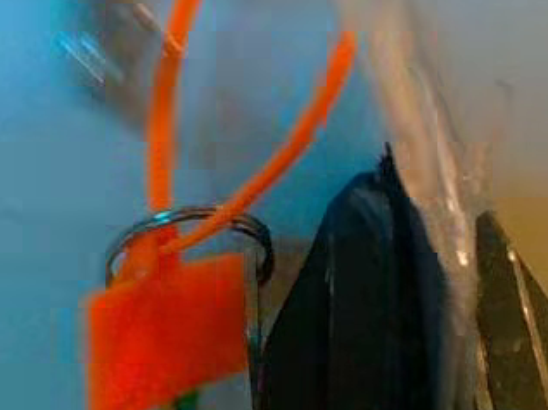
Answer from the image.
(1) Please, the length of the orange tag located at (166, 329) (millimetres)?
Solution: 22 millimetres
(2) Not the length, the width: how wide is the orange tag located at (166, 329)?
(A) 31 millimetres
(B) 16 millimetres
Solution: (B)
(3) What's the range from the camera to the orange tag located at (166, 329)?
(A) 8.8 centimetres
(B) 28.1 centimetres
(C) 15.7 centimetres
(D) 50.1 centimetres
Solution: (A)
